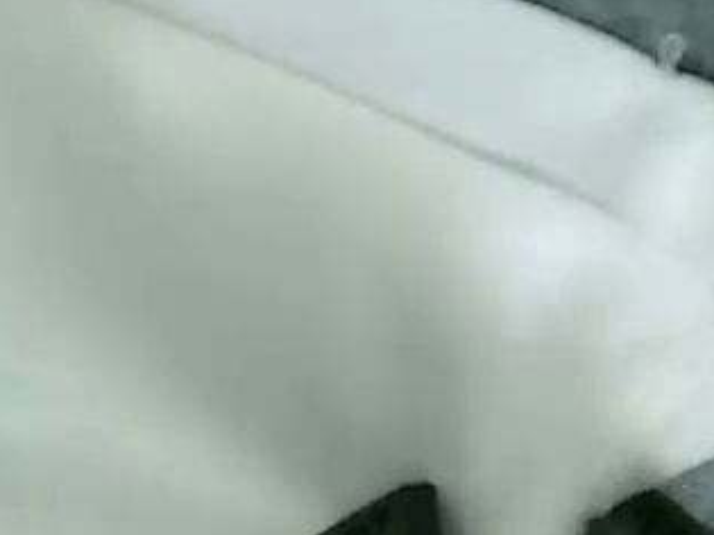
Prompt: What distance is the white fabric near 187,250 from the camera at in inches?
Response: 4

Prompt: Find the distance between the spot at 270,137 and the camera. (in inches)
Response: 4

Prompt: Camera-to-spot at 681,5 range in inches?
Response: 4

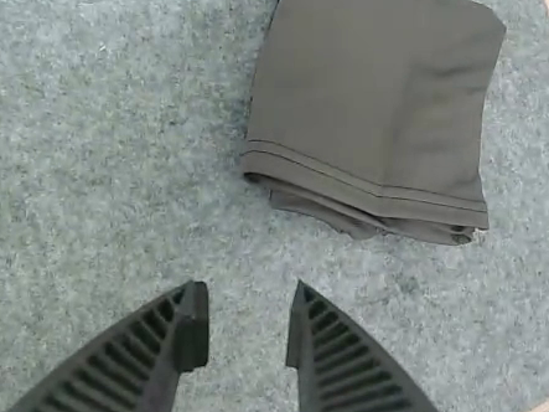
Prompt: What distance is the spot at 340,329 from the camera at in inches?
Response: 5

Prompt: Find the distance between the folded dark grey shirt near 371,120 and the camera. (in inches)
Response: 13

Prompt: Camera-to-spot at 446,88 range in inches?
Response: 14

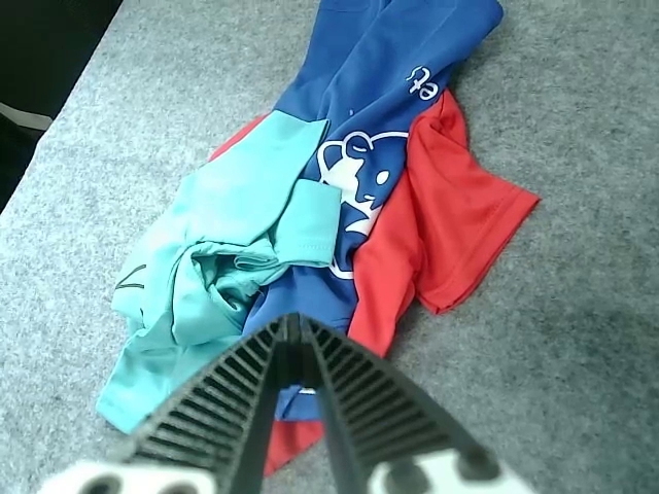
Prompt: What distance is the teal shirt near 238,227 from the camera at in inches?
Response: 12

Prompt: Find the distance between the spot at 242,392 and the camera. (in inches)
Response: 4

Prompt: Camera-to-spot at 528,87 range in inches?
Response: 13

